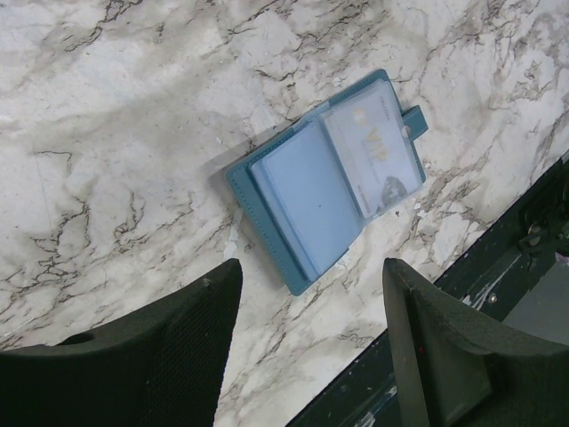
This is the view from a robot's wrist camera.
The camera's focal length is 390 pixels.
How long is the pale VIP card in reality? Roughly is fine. around 0.09 m
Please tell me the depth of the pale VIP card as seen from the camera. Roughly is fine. around 0.29 m
